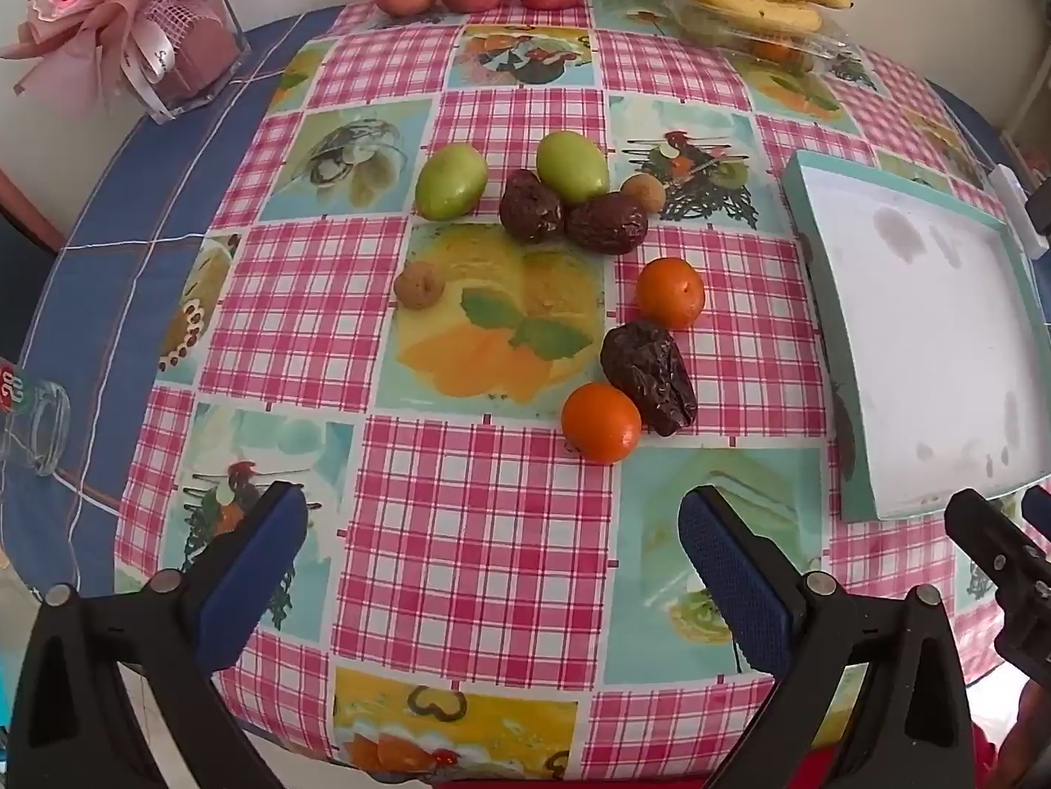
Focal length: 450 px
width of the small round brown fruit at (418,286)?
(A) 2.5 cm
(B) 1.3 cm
A

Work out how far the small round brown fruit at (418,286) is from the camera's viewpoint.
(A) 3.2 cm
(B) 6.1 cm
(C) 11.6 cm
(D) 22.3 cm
D

